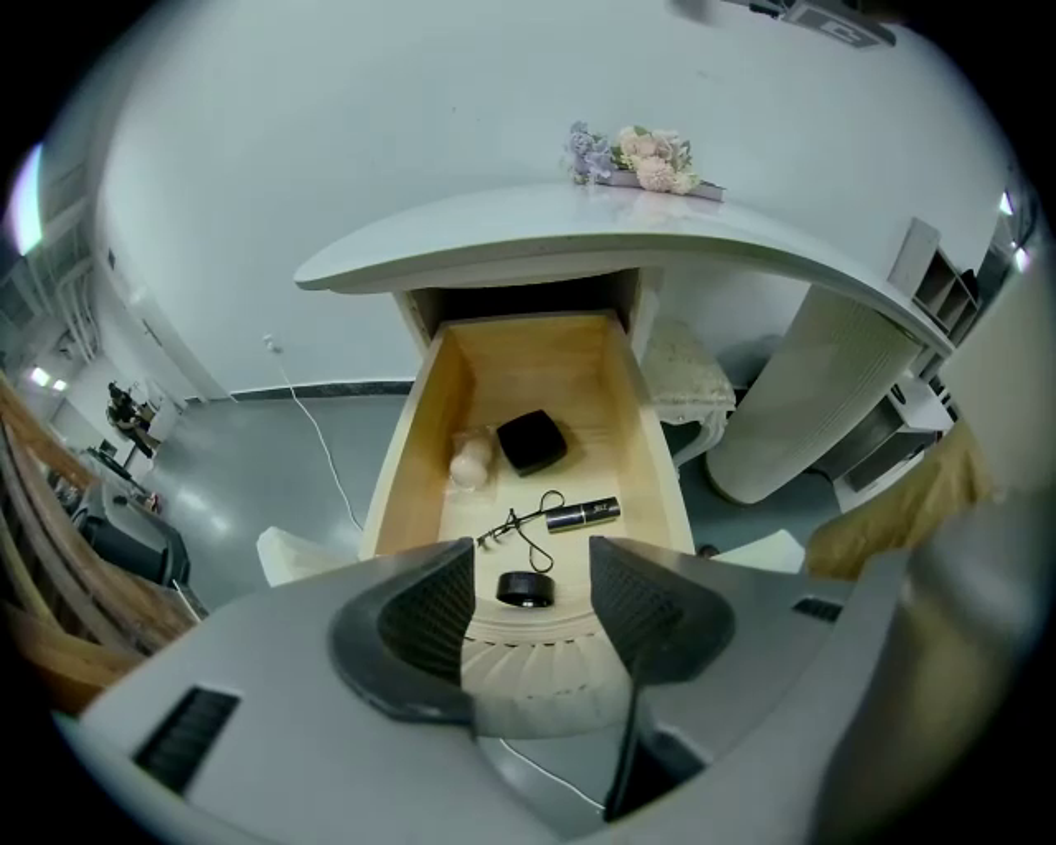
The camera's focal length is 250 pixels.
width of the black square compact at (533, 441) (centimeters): 6.8
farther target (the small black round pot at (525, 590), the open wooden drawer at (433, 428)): open wooden drawer
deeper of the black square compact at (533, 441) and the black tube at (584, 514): black square compact
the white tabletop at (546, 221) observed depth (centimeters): 11.7
